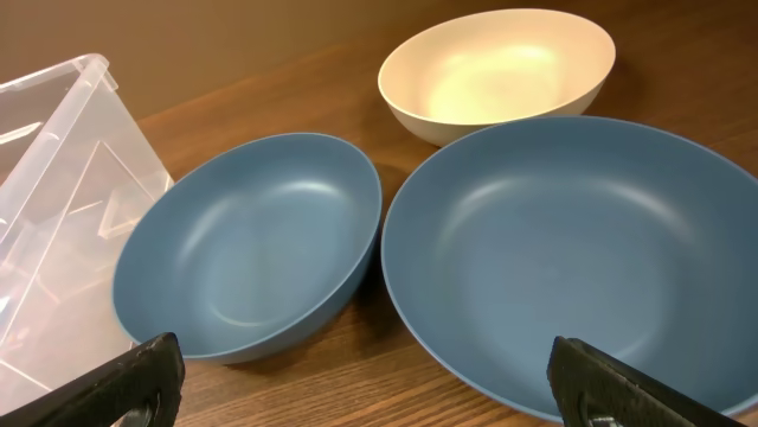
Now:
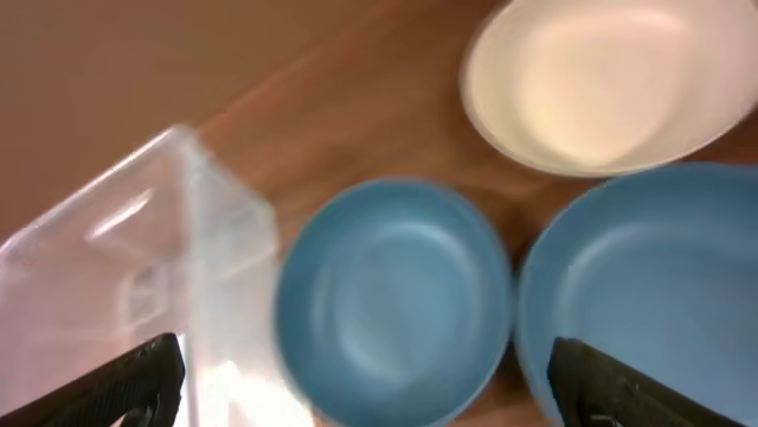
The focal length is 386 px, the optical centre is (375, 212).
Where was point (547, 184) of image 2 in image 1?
hidden
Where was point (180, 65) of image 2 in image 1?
[128, 54]
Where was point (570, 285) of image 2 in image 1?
[450, 235]
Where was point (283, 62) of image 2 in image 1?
[230, 80]
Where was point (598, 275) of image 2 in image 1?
[479, 228]
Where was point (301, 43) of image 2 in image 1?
[251, 67]
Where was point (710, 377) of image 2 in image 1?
[580, 314]
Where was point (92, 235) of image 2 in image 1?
out of view
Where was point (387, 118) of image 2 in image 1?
[310, 117]
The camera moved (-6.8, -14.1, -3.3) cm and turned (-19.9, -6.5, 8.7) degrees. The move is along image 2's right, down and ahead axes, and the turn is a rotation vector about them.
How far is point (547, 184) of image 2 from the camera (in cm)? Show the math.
Same point in image 1: hidden, so can't triangulate
Estimated depth ≈ 32.5 cm
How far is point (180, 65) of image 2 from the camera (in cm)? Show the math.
Same point in image 1: (128, 54)
Lens distortion: small
With the camera's turn undone = (128, 54) rotated by (19.9, 6.5, -8.7) degrees = (108, -69)
Shift in y = -69 - 65 = -134 px
Pixels from centre = -69 - 212 = -281 px
Depth = (focal length * move down - pixels from centre * move ahead) / shift = (386 * (-14.1) - (-281) * (-3.3)) / (-134) = (-5442.6 - 927.3) / (-134) = -6369.9 / (-134) = 47.5 cm
